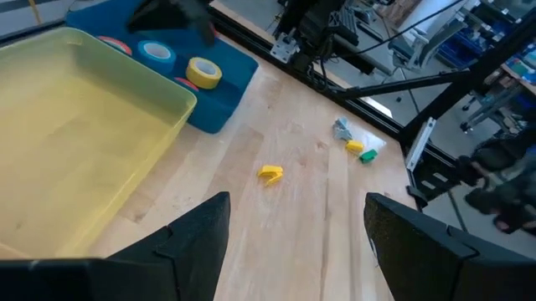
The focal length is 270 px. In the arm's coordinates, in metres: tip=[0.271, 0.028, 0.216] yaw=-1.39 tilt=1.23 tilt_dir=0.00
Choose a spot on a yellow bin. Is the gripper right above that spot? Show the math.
Yellow bin: at (92, 125)
Going straight down, the gripper lands: below the picture
Offset right in the picture ≈ -0.159 m
Offset up in the picture ≈ 0.209 m
Picture right, in the arm's axes = (cos(yaw), sin(yaw)) = (cos(-1.39), sin(-1.39)) = (0.180, -0.984)
Picture up, in the arm's axes = (-sin(yaw), cos(yaw)) = (0.984, 0.180)
Move = offset right × picture right + offset up × picture up = -0.159 × (0.180, -0.984) + 0.209 × (0.984, 0.180) = (0.177, 0.194) m
New position = tip + move = (0.271, 0.028) + (0.177, 0.194) = (0.448, 0.222) m
Distance to move = √(0.177² + 0.194²) = 0.263 m
Lined up (within 0.02 m)? 0.263 ≥ 0.02, so no
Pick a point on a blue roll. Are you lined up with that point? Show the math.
Blue roll: at (157, 53)
Going straight down, the gripper lands: below the picture
Offset right in the picture ≈ -0.140 m
Offset up in the picture ≈ 0.387 m
Picture right, in the arm's axes = (cos(yaw), sin(yaw)) = (cos(-1.39), sin(-1.39)) = (0.180, -0.984)
Picture up, in the arm's axes = (-sin(yaw), cos(yaw)) = (0.984, 0.180)
Move = offset right × picture right + offset up × picture up = -0.140 × (0.180, -0.984) + 0.387 × (0.984, 0.180) = (0.356, 0.207) m
New position = tip + move = (0.271, 0.028) + (0.356, 0.207) = (0.627, 0.235) m
Distance to move = √(0.356² + 0.207²) = 0.412 m
Lined up (within 0.02 m)? 0.412 ≥ 0.02, so no
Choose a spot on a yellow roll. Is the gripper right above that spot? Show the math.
Yellow roll: at (203, 71)
Going straight down, the gripper lands: below the picture
Offset right in the picture ≈ -0.058 m
Offset up in the picture ≈ 0.394 m
Picture right, in the arm's axes = (cos(yaw), sin(yaw)) = (cos(-1.39), sin(-1.39)) = (0.180, -0.984)
Picture up, in the arm's axes = (-sin(yaw), cos(yaw)) = (0.984, 0.180)
Move = offset right × picture right + offset up × picture up = -0.058 × (0.180, -0.984) + 0.394 × (0.984, 0.180) = (0.377, 0.128) m
New position = tip + move = (0.271, 0.028) + (0.377, 0.128) = (0.648, 0.156) m
Distance to move = √(0.377² + 0.128²) = 0.398 m
Lined up (within 0.02 m)? 0.398 ≥ 0.02, so no
